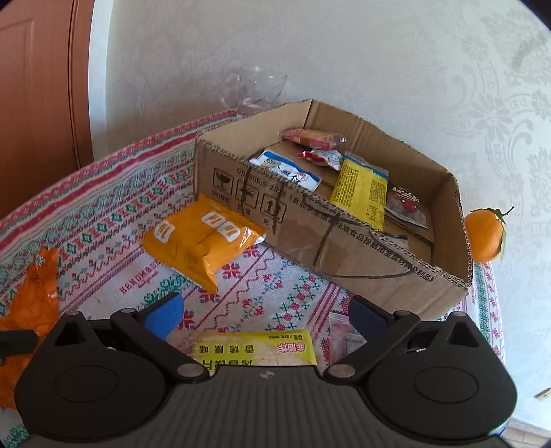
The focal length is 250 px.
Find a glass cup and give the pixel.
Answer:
(255, 90)

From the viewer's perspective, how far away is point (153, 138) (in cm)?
31.6

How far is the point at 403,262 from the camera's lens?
15.6cm

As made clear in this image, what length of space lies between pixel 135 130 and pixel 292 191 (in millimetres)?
708

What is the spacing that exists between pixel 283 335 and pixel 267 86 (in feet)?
1.208

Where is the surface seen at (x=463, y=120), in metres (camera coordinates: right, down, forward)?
(0.310, -0.184, 0.285)

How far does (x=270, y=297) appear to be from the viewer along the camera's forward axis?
0.191m

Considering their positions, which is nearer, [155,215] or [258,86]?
[155,215]

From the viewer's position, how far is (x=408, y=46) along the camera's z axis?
26.6cm

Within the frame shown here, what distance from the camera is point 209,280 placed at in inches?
6.57

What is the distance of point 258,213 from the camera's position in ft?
0.664

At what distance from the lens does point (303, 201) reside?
17.3cm

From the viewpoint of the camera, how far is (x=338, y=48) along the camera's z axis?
325 mm

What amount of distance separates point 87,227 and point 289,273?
0.187 m

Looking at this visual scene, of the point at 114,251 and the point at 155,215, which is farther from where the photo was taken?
the point at 155,215

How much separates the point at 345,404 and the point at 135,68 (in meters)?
0.799

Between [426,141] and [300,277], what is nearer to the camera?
[300,277]

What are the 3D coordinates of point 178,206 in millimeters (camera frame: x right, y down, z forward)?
(-84, -29, 234)

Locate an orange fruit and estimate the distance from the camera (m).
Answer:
(486, 234), 0.272 m

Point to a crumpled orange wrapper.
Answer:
(31, 303)

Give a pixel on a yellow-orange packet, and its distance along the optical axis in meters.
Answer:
(203, 238), 0.175 meters

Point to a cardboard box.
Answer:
(327, 248)

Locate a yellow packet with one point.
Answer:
[255, 348]
